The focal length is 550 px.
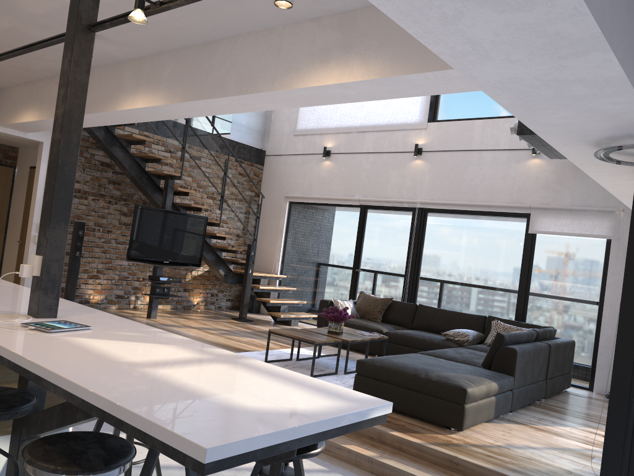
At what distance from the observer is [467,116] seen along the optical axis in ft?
25.4

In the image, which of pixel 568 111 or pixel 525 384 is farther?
pixel 525 384

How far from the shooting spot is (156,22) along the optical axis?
12.8 ft

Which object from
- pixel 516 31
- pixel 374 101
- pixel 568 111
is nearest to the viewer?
pixel 516 31

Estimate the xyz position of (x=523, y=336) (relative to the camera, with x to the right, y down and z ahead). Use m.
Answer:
(1.97, 0.86, 5.25)

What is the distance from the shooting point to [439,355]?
5.32 meters

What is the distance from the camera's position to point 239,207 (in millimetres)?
8466

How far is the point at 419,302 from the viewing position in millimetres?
7970

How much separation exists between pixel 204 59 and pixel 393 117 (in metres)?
4.75

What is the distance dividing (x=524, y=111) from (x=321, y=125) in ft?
22.0

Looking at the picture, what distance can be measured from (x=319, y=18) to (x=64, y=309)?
7.59 feet

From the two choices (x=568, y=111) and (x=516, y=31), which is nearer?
(x=516, y=31)

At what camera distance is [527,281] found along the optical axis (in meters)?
7.01

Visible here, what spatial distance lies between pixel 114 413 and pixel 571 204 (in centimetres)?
645

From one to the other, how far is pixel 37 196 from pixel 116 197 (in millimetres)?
1110

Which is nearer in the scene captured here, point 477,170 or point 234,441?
point 234,441

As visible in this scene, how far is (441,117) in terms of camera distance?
8.01m

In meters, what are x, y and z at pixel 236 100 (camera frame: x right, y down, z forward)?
(-0.59, -1.07, 4.04)

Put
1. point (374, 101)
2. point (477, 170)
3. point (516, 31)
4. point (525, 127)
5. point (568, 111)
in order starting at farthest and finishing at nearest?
1. point (374, 101)
2. point (477, 170)
3. point (525, 127)
4. point (568, 111)
5. point (516, 31)

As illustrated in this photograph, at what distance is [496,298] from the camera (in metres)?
7.27

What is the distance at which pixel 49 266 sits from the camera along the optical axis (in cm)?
262

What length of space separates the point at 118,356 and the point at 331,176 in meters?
7.31

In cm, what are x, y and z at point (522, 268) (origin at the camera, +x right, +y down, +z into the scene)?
(265, 29, 708)
